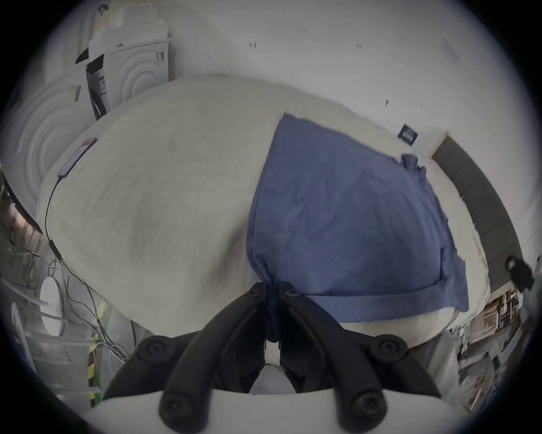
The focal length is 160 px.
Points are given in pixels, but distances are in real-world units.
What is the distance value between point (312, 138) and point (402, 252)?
0.313 m

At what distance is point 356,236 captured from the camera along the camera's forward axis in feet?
0.737

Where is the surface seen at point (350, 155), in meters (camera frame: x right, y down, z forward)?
(0.194, -0.153, 0.346)

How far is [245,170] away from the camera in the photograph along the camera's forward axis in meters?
0.255

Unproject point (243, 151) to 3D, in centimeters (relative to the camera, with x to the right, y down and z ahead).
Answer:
(-5.2, -12.2, 28.1)

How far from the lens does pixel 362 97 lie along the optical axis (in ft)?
2.559

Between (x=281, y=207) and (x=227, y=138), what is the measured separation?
0.651ft

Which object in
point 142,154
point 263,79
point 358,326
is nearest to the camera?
point 358,326

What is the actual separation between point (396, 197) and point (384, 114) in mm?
1018

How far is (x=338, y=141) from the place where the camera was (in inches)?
14.72

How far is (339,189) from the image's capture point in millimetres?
268

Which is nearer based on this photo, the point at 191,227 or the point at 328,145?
the point at 191,227

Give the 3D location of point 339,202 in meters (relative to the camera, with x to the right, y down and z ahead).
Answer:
(0.114, -0.025, 0.252)

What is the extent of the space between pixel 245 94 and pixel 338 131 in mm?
380

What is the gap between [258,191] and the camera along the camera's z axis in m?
0.229

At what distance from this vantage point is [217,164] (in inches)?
9.89

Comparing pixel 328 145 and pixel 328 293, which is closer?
pixel 328 293

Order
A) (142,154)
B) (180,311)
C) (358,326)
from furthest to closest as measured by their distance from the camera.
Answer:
(142,154), (358,326), (180,311)

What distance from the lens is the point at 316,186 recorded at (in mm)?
256

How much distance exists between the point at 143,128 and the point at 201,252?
389 mm

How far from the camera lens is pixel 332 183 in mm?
270

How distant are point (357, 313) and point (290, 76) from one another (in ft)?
4.010

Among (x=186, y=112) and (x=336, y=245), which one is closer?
(x=336, y=245)
